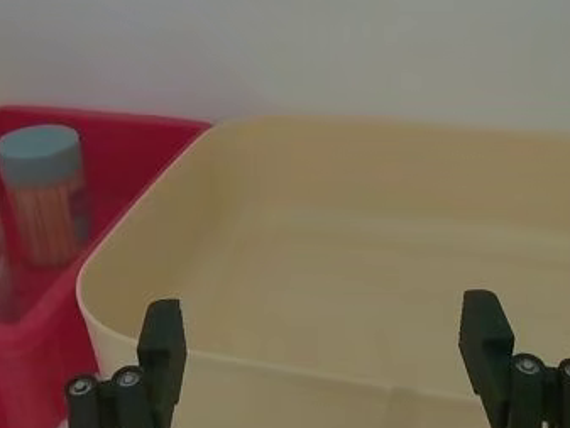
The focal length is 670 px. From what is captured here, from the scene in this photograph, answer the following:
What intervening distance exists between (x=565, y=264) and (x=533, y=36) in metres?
0.145

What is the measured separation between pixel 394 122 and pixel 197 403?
0.268 metres

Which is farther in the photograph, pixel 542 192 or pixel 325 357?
pixel 542 192

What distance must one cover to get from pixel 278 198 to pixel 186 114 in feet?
0.331

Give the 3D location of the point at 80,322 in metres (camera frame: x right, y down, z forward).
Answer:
(-0.094, 0.050, 0.312)

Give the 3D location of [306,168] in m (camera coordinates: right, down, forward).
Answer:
(0.016, -0.033, 0.473)

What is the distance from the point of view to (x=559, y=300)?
0.390m

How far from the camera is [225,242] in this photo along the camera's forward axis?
451mm

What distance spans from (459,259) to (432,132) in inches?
3.41

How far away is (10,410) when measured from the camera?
0.305 m

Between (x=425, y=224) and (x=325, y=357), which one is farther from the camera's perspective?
(x=425, y=224)

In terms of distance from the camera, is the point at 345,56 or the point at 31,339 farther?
the point at 345,56

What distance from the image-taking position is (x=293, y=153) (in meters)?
0.470

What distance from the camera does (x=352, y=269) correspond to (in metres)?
0.429

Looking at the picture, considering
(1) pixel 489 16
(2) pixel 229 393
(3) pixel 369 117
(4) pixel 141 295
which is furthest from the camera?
(3) pixel 369 117

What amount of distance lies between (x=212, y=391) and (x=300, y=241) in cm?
22.0

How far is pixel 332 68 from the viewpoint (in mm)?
459

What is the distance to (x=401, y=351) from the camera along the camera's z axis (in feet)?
1.195

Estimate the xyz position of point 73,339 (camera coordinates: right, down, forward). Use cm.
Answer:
(-9.6, 5.6, 30.7)

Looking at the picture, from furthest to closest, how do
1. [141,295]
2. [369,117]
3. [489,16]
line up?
[369,117] → [489,16] → [141,295]

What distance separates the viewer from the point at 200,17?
1.537 ft

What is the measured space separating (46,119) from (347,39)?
0.237m

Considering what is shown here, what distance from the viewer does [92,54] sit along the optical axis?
512 mm
